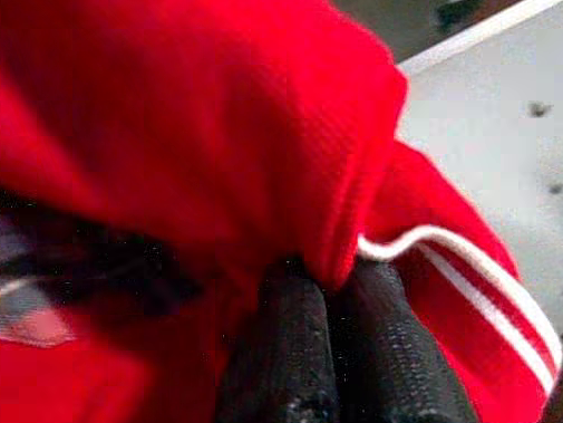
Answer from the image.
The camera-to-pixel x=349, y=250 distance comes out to 8 cm.
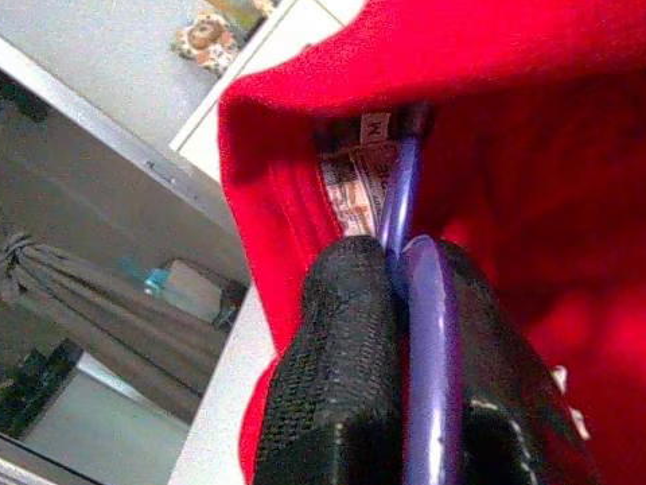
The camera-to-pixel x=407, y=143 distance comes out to 11 cm.
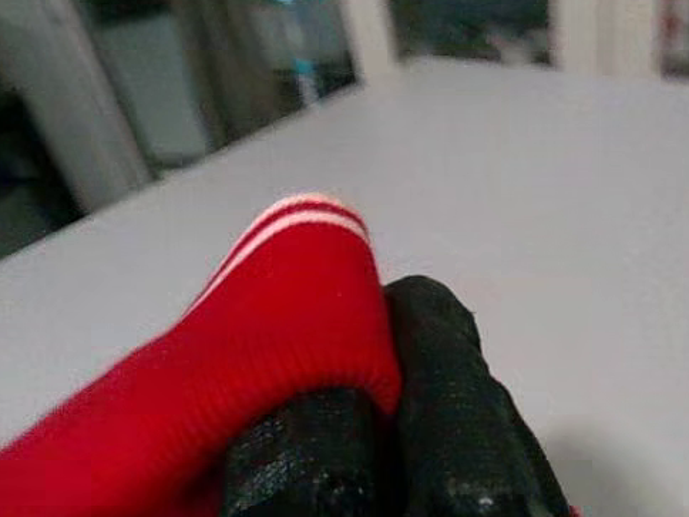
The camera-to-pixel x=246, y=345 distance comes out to 6 cm.
